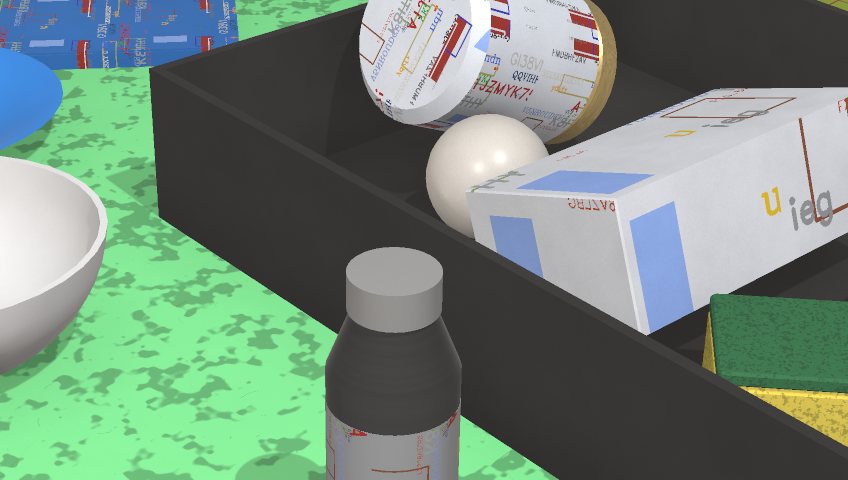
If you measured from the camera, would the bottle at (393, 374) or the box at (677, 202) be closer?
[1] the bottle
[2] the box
[1] the bottle

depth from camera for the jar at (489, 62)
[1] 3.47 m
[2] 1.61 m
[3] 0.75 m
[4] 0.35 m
[3] 0.75 m

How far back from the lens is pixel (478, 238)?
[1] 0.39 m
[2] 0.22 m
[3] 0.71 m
[3] 0.71 m

